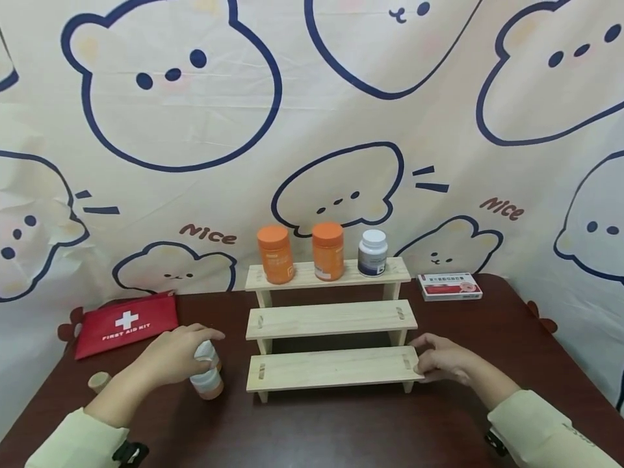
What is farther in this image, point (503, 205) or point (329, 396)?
point (503, 205)

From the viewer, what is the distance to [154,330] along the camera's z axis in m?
0.660

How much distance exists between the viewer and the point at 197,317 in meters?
0.718

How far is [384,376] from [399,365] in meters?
0.036

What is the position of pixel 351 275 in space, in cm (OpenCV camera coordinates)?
(7.2, 8.3, 55.5)

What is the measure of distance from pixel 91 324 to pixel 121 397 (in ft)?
1.318

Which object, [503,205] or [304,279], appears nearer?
[304,279]

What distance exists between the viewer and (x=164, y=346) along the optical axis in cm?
41.7

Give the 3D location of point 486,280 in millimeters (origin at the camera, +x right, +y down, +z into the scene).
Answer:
(433, 129, 757)

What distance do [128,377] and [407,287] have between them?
0.603 meters

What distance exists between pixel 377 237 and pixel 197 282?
454 mm

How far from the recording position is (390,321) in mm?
533

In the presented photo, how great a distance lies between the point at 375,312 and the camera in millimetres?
557

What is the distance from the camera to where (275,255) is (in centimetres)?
50.2

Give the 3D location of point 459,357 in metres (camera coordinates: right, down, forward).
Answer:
(0.218, 0.203, 0.450)

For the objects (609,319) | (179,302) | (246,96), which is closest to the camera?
(246,96)

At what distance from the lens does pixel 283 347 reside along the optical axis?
2.285 ft

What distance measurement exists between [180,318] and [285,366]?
12.21 inches

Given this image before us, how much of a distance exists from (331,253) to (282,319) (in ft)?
0.533

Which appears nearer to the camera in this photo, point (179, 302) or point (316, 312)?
point (316, 312)

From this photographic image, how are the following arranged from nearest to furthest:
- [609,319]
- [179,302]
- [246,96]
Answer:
[246,96]
[609,319]
[179,302]

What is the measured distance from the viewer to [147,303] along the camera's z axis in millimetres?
700

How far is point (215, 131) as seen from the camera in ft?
1.570
